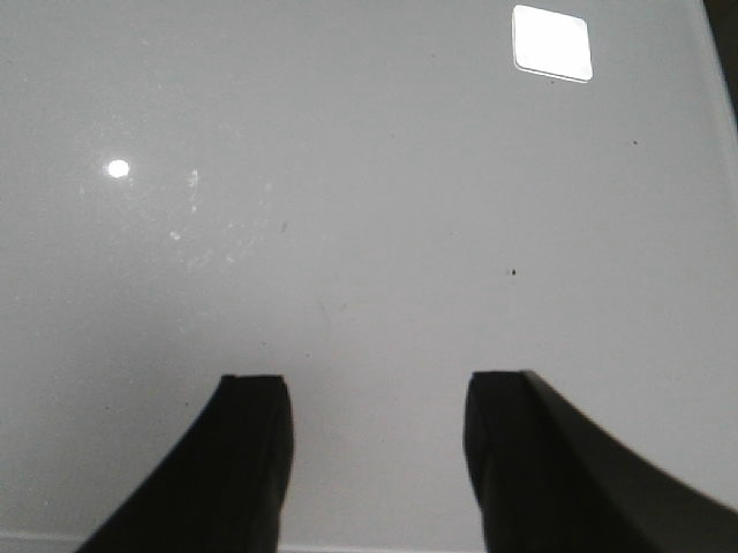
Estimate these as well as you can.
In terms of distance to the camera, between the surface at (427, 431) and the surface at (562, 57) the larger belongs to the surface at (562, 57).
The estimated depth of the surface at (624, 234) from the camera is 40.2 centimeters.
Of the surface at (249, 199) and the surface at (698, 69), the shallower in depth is the surface at (249, 199).
